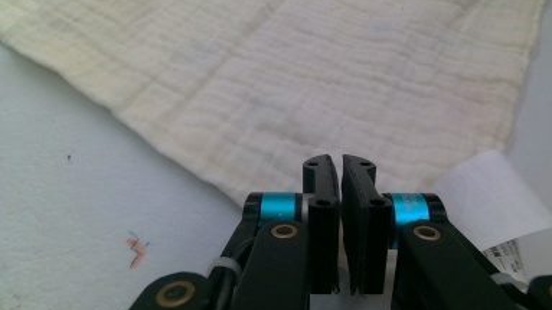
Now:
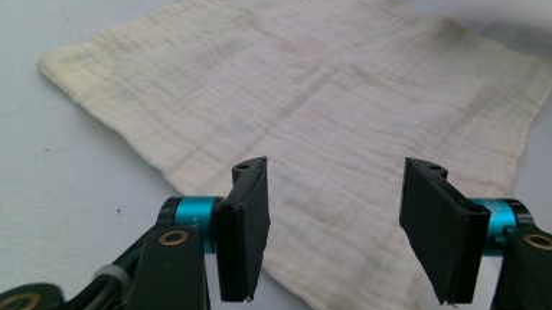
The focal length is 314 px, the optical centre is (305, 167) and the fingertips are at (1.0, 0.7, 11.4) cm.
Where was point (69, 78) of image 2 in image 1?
out of view
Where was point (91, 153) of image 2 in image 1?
[28, 97]
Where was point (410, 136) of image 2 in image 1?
[397, 39]
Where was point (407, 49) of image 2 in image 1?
out of view
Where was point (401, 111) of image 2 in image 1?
[385, 11]
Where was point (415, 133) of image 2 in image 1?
[404, 35]
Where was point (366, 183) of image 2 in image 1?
[352, 97]
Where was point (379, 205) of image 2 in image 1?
[369, 120]
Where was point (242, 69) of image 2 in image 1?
out of view
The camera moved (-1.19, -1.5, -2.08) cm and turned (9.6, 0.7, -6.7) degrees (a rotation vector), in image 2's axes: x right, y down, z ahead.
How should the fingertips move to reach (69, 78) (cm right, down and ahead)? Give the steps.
In image 1: out of view, so can't triangulate
Estimated depth ≈ 20.2 cm
Right of the camera ≈ -15.4 cm
Down from the camera ≈ -5.8 cm
Offset = (right, down, depth) - fingertips = (-15.4, -5.8, 20.2) - (1.0, 0.7, 11.4) = (-16.4, -6.5, 8.8) cm
Between the fingers? no
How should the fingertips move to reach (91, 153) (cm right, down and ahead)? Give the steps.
In image 1: (28, 97)
Lens distortion: small
With the camera's turn undone = (28, 97) rotated by (-9.6, -0.7, 6.7) degrees = (37, 119)
Parallax in x = 37 - 91 = -54 px
Pixels from centre = 37 - 305 = -268 px
Depth = (focal length · move right - pixels from centre · move ahead) / parallax = (314 · (-1.19) - (-268) · (-2.08)) / (-54) = (-373.66 - 557.44) / (-54) = -931.1 / (-54) = 17.2 cm
Right of the camera ≈ -11.9 cm
Down from the camera ≈ -0.8 cm
Offset = (right, down, depth) - fingertips = (-11.9, -0.8, 17.2) - (1.0, 0.7, 11.4) = (-12.9, -1.5, 5.8) cm
Between the fingers? no
